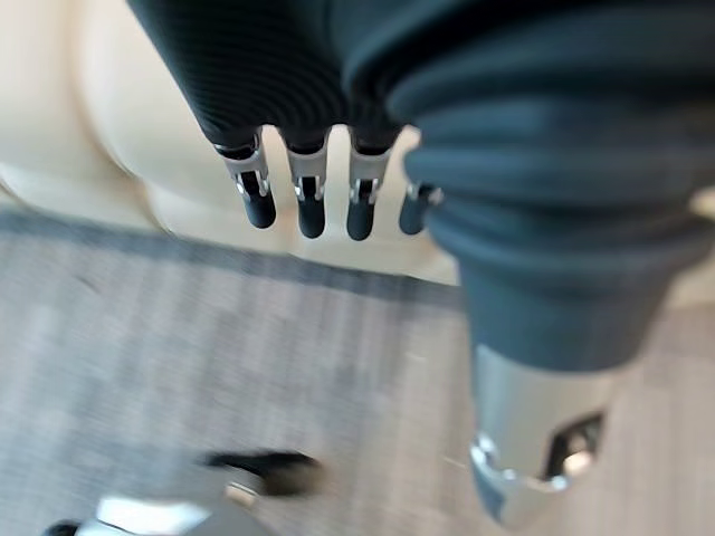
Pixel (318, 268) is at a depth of 74.5 cm.
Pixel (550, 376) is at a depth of 7.8 cm.
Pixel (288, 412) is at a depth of 67.8 cm.
